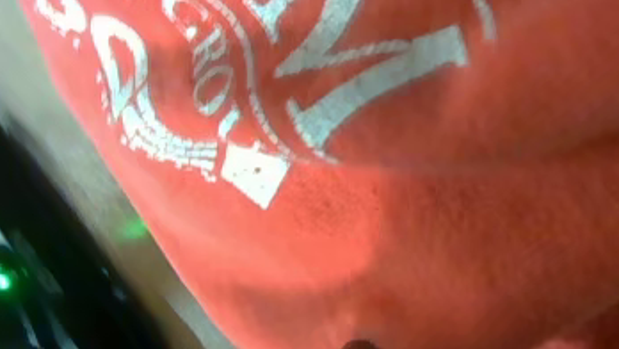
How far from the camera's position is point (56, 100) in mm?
284

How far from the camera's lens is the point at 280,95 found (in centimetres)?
7.6

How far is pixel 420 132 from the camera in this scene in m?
0.063

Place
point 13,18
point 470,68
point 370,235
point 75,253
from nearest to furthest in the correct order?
point 470,68 < point 370,235 < point 13,18 < point 75,253

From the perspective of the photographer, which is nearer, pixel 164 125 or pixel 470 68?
pixel 470 68

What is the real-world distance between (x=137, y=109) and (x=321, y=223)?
38 mm

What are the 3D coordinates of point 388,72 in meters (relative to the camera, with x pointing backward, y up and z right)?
(-0.066, 0.012, 0.009)

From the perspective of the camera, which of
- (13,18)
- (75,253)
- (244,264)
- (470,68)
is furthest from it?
(75,253)

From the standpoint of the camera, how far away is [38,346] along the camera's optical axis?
307 millimetres

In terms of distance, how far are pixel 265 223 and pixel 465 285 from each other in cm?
3.5

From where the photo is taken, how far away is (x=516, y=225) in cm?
6.4

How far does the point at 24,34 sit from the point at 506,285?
0.916ft

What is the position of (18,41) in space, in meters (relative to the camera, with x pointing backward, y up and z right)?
(-0.298, 0.064, -0.137)

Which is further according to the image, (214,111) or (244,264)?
(244,264)

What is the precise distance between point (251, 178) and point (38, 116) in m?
0.258

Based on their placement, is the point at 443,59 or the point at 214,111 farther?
the point at 214,111

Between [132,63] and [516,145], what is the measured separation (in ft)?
0.222

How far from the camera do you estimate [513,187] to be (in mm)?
63

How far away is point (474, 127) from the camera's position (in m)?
0.060

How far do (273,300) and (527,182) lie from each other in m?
0.059

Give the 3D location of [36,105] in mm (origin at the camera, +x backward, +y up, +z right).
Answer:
(-310, 34, -133)

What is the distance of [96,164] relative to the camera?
0.900ft

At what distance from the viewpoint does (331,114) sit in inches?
2.72
